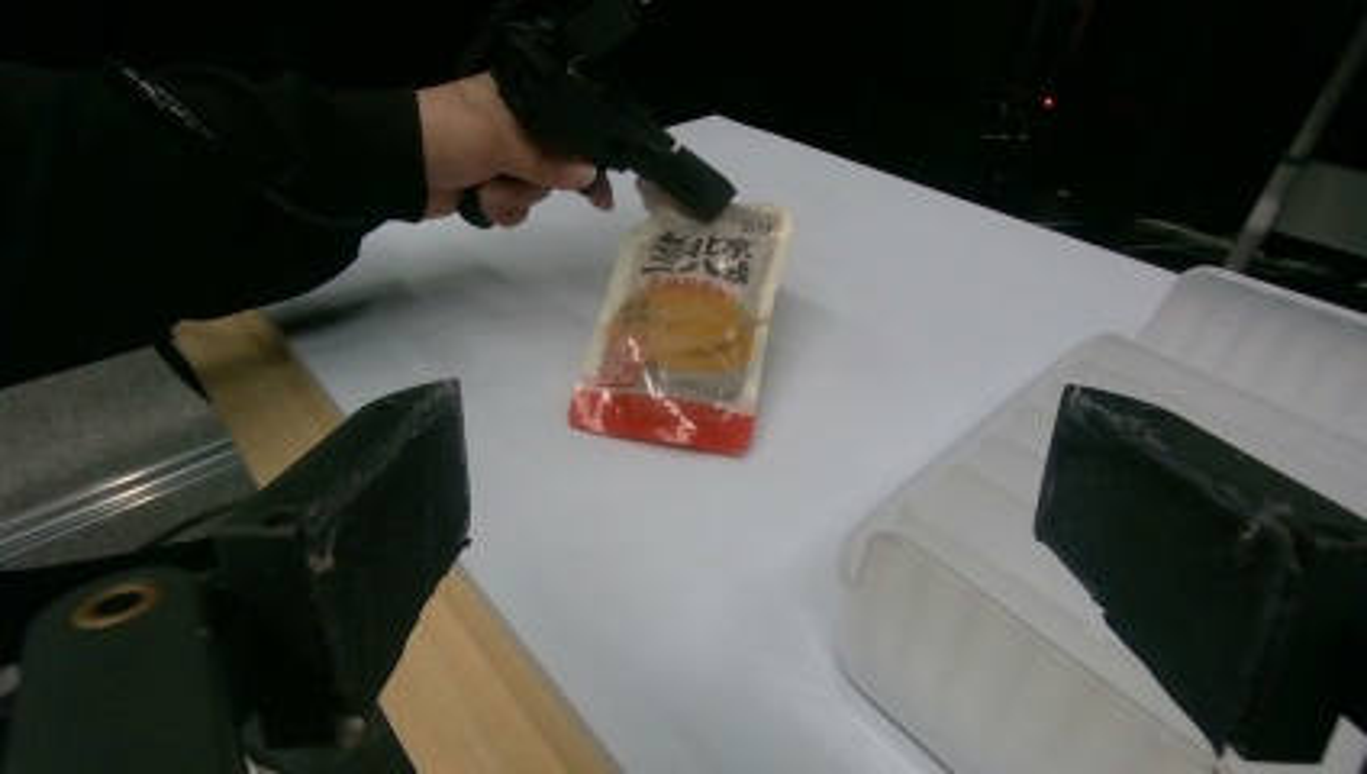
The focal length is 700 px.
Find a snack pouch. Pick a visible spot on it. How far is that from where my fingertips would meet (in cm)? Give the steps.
Where the fingertips would meet: pixel (737, 427), depth ≈ 11.2 cm
Snack pouch: pixel (665, 391), depth ≈ 35.1 cm
Ahead = object depth - fingertip depth = 35.1 - 11.2 = 23.9 cm
Right of the fingertips ≈ -1.7 cm
Down from the fingertips ≈ -0.4 cm
Straight-line distance = √(ahead² + right² + down²) = √(23.9² + (-1.7)² + (-0.4)²) = 24.0 cm
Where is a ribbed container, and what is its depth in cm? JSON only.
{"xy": [981, 649], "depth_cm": 17.8}
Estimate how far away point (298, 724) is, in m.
0.065
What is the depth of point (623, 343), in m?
0.368
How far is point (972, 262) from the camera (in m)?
0.497
